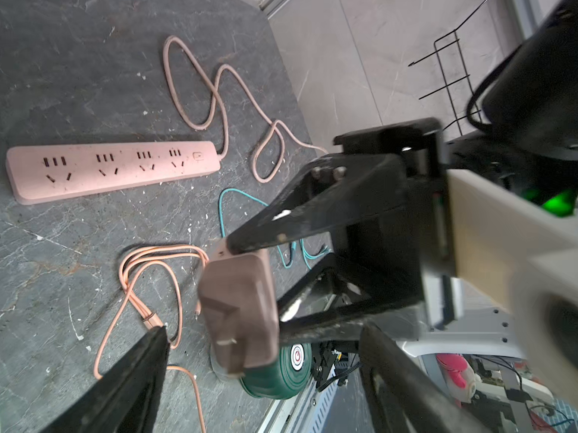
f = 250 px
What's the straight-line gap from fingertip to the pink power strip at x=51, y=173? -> 239 mm
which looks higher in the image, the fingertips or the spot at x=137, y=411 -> the fingertips
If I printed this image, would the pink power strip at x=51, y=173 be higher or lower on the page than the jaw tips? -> higher
